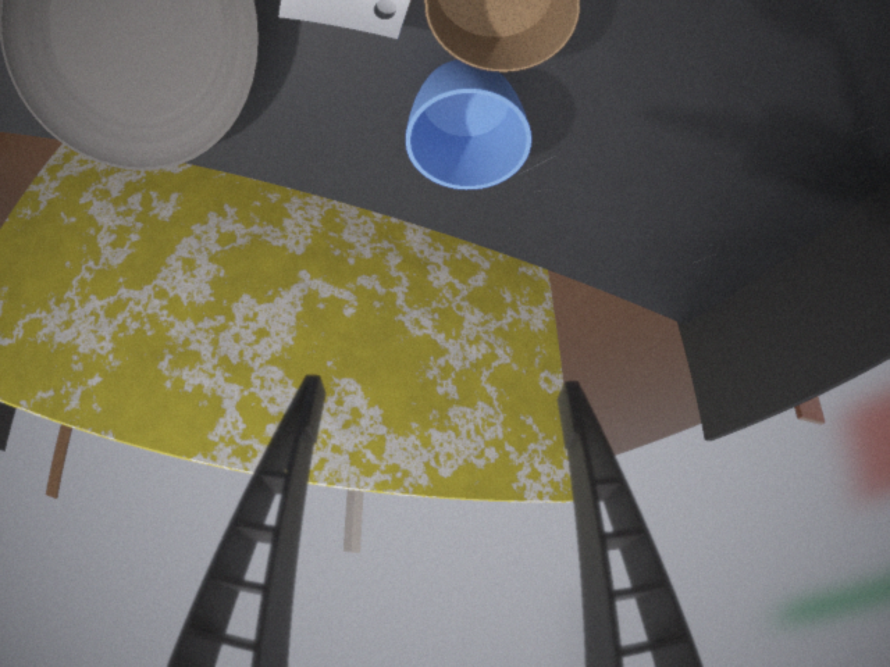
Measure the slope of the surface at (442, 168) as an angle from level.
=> 88 degrees.
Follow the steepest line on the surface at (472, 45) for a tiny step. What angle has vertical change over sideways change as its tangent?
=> 86 degrees.
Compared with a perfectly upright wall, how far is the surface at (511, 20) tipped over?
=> 90 degrees.
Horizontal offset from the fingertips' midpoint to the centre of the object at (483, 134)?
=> 5.2 cm.
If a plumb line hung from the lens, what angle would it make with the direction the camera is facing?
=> 60 degrees.
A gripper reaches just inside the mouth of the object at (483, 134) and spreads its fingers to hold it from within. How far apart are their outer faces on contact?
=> 7.2 cm.
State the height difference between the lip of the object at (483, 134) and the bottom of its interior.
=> 5.5 cm.
